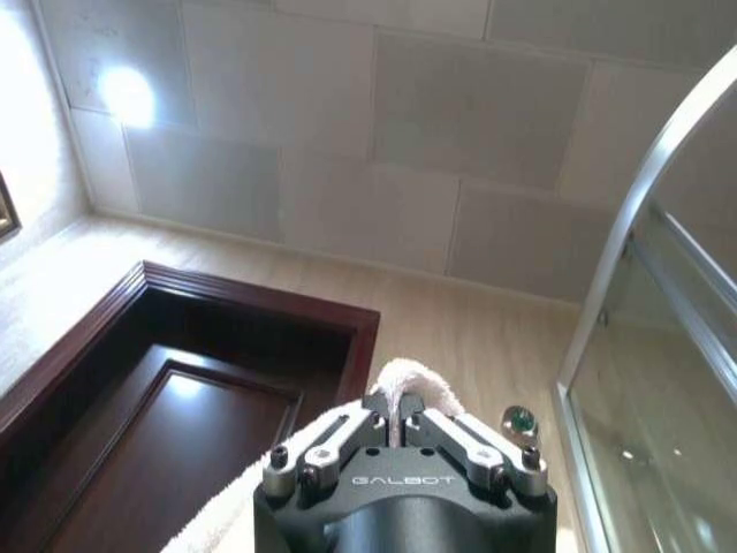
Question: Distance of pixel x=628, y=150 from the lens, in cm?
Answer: 108

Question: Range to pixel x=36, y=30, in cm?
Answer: 123

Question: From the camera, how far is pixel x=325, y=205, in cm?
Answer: 133

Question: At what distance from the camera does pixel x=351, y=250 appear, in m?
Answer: 1.38

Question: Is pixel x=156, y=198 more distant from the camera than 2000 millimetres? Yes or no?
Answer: no

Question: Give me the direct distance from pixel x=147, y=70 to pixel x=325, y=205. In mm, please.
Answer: 676

